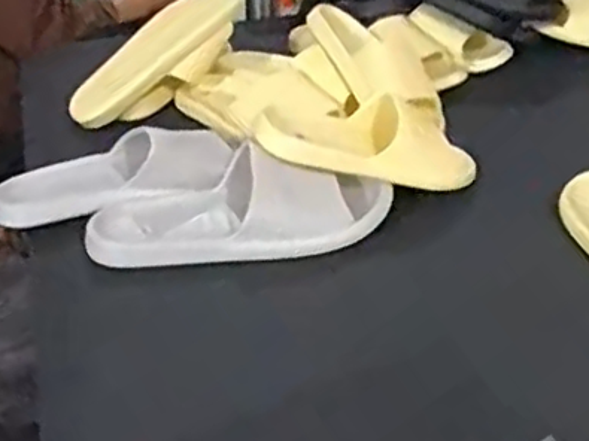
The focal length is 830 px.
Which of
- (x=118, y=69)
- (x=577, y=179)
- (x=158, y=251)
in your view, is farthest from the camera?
(x=118, y=69)

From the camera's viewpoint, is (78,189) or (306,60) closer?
(78,189)

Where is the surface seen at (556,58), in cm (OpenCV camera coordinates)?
(36.3, -22.4, 116.9)

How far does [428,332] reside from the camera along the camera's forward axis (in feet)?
2.605

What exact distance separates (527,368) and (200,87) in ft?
1.819

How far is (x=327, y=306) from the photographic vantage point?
2.614ft

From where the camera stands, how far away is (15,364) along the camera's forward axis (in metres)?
1.050

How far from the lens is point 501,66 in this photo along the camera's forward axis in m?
1.145

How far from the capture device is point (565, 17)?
1.172 m

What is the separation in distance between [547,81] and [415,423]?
55.8cm

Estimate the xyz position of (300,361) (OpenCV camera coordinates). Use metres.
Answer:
(0.006, 0.136, 0.809)

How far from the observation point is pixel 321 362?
2.648 ft

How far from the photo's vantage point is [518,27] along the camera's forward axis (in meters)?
1.185

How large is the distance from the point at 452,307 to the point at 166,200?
0.295 meters

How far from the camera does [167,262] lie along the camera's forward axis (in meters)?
0.767

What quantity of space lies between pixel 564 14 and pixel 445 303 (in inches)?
22.74

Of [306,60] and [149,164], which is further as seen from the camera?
[306,60]

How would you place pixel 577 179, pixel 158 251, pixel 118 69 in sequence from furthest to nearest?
pixel 118 69, pixel 577 179, pixel 158 251

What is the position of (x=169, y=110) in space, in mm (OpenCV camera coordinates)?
(-164, -143, 1085)

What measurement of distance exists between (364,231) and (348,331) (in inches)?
3.84

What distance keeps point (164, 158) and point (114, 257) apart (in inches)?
4.74

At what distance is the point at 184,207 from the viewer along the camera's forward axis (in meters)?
0.821

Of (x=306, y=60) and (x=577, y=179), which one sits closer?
(x=577, y=179)
